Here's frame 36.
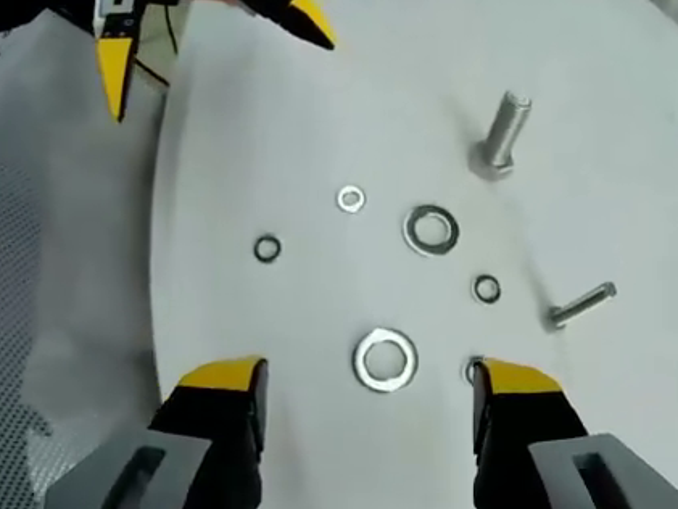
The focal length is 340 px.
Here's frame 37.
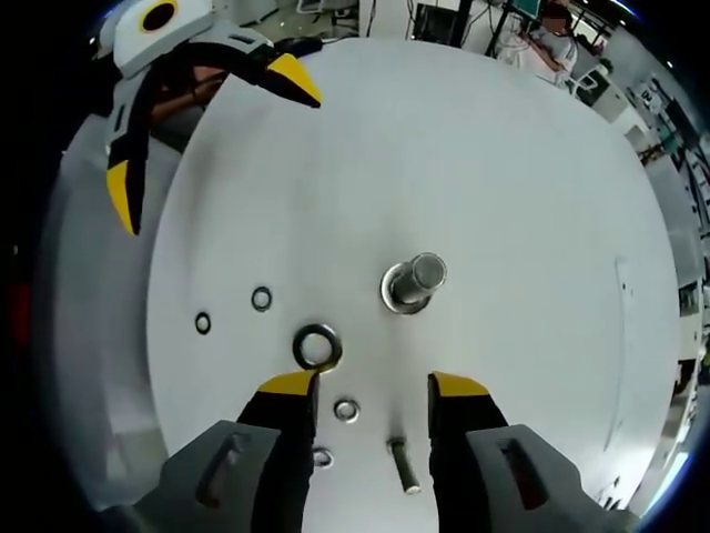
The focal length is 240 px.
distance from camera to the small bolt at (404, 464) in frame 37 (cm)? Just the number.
11.2

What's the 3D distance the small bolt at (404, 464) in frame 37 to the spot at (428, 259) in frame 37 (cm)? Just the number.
13.0

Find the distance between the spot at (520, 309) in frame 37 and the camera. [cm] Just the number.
16.5

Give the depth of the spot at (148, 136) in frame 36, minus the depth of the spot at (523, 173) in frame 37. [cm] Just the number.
6.2

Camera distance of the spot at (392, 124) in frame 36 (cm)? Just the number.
24.4

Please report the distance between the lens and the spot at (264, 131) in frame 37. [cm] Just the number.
20.6

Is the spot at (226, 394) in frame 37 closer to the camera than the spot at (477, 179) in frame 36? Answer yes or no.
Yes.

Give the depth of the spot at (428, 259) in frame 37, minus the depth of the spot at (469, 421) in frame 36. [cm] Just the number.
-5.5

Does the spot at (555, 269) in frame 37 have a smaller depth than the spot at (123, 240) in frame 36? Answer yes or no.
Yes.

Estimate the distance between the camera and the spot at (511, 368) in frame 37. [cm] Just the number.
15.4

